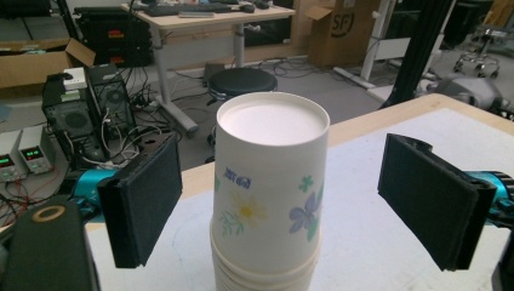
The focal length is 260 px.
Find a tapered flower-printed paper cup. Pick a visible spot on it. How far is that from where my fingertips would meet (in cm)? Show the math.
Where the fingertips would meet: pixel (279, 162), depth ≈ 11.4 cm
Tapered flower-printed paper cup: pixel (273, 124), depth ≈ 11.9 cm
Forward = object depth - fingertip depth = 11.9 - 11.4 = 0.5 cm
Right of the fingertips ≈ -0.2 cm
Down from the fingertips ≈ -1.7 cm
Straight-line distance = √(forward² + right² + down²) = √(0.5² + (-0.2)² + (-1.7)²) = 1.8 cm
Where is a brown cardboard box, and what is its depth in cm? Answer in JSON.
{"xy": [343, 22], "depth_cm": 234.1}
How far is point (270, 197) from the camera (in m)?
0.116
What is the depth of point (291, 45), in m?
2.804
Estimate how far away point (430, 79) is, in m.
2.309
